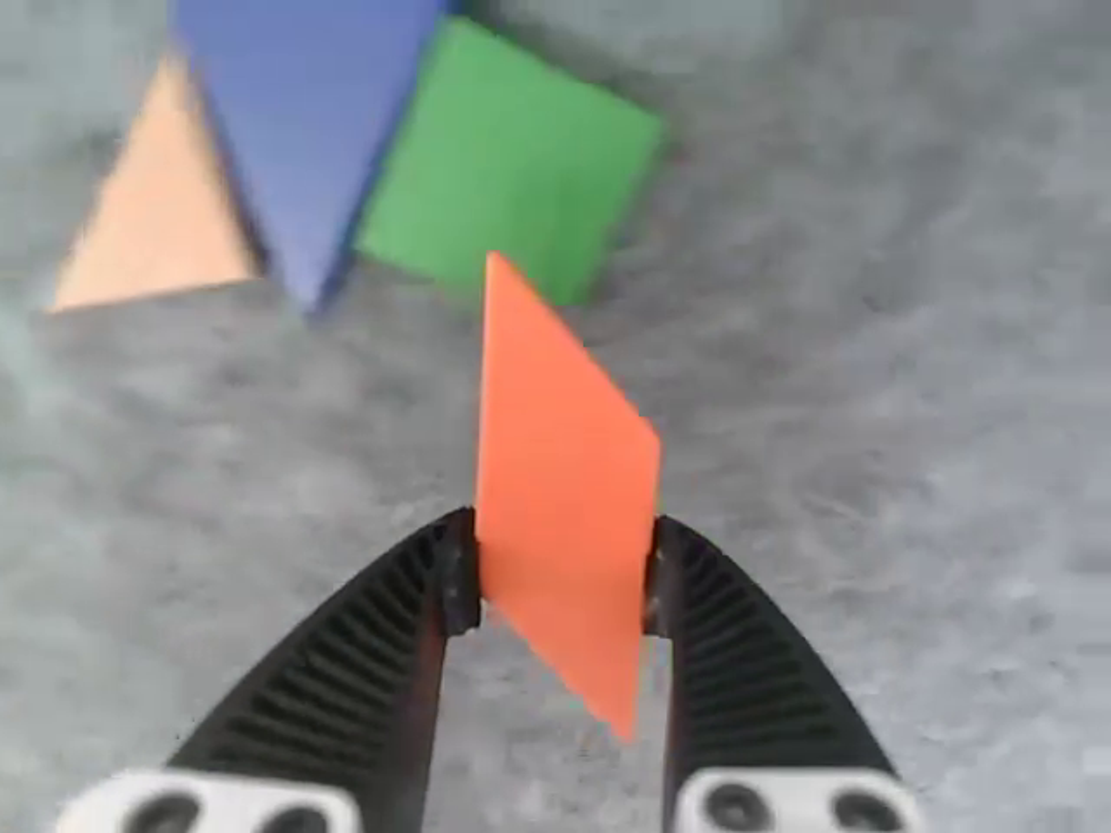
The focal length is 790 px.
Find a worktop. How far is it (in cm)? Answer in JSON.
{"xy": [901, 346], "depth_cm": 14.1}
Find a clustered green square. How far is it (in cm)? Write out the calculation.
Pixel: (512, 157)
Edges: (400, 130), (617, 223)
Size in pixels = √((617 - 400)² + (223 - 130)²) = 236 px
Real size ≈ 3.7 cm
Depth = focal length · real size / size in pixels = 790 · 3.7 / 236 = 12.4 cm
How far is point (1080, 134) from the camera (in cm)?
12.6
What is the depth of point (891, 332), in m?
0.140
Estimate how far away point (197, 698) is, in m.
0.176
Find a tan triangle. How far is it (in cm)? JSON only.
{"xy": [157, 216], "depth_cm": 12.9}
